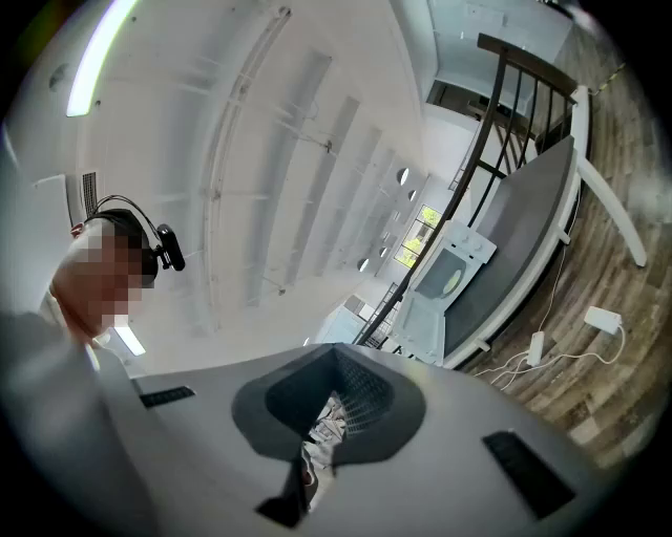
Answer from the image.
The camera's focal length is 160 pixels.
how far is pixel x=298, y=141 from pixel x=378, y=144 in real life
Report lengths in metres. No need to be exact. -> 2.4
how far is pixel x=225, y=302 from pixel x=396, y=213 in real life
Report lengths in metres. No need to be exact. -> 6.6
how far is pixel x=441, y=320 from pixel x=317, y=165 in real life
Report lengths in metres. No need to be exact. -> 3.4
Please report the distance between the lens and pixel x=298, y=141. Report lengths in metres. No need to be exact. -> 2.3
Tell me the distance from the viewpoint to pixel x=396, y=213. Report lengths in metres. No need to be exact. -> 6.2
